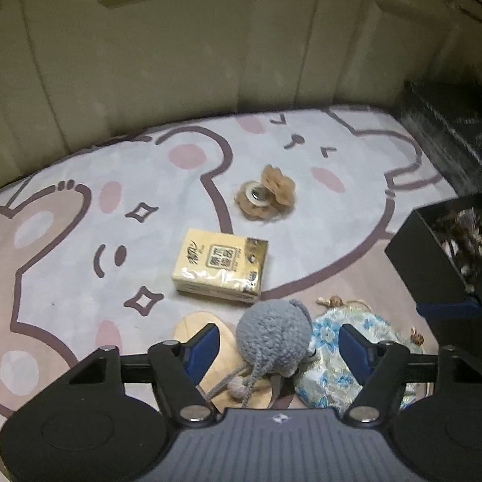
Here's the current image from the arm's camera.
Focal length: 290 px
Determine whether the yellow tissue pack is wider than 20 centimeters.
No
